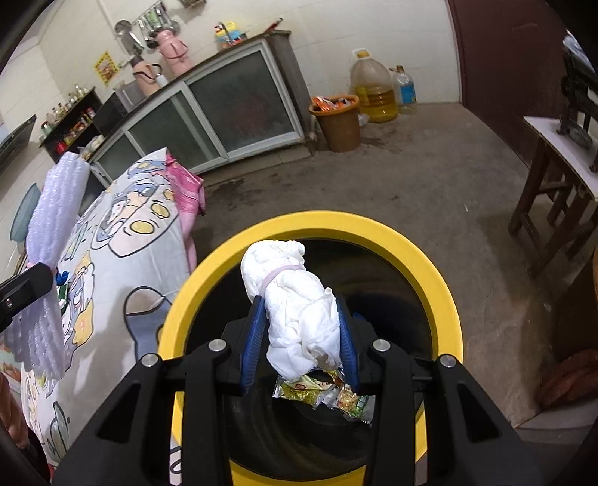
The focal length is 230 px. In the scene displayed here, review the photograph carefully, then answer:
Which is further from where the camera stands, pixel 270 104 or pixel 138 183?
pixel 270 104

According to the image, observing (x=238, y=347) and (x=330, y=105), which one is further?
(x=330, y=105)

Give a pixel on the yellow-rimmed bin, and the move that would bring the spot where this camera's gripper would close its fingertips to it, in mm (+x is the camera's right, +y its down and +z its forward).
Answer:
[310, 224], offset (11, -55, 102)

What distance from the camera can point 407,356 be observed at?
2.68 inches

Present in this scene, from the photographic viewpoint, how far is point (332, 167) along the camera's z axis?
3.613ft

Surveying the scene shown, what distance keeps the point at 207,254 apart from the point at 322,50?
143.9 cm

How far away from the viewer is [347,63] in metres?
1.160

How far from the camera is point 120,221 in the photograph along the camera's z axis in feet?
1.084

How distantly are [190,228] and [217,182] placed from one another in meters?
1.041

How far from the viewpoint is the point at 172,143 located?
3.837 ft

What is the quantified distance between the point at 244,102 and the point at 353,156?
637 mm

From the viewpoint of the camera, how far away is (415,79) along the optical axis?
3.783ft

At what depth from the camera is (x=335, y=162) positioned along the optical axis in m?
1.124

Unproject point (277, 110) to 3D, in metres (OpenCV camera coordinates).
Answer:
(-0.110, -0.674, 1.029)

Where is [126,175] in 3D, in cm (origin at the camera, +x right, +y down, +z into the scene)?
(-52.5, -20.8, 53.2)

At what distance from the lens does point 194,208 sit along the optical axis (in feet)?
1.976

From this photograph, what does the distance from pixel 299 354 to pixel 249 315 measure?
0.029 m

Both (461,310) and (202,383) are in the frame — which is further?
(461,310)
